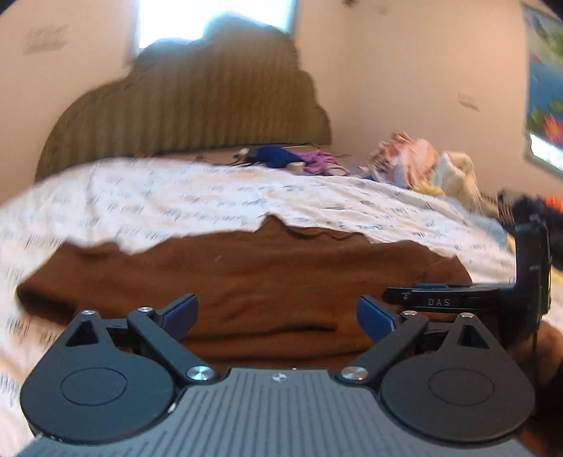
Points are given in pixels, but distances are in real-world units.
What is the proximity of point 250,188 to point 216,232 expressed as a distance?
19.5 centimetres

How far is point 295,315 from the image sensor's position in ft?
0.730

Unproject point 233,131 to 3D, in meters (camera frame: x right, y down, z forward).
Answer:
(-0.234, -0.560, 1.292)

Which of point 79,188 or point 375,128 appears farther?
point 375,128

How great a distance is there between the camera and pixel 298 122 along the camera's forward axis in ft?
5.583

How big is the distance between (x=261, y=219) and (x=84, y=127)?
818 mm

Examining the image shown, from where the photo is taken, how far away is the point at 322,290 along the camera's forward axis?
0.845 feet

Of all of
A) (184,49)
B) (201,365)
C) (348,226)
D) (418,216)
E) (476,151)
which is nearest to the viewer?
(201,365)

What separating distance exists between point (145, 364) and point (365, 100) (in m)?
2.350

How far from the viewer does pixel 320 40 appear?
1.592 m

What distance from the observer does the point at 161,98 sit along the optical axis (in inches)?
35.64

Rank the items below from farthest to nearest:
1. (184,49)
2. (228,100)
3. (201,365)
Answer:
1. (228,100)
2. (184,49)
3. (201,365)

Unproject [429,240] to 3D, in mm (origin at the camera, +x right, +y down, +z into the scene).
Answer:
(286, 5, 438)

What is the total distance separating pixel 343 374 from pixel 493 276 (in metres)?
0.426

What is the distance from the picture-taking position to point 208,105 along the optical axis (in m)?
1.105

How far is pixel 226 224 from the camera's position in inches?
15.25

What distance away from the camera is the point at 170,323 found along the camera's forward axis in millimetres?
102

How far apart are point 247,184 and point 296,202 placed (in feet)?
0.373

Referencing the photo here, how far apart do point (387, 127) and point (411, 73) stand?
0.534 m

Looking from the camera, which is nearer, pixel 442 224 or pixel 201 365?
pixel 201 365

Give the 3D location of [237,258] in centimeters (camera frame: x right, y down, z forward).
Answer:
(-4.6, 2.4, 29.8)

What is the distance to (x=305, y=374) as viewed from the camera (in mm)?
62

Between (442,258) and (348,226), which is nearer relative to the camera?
(442,258)
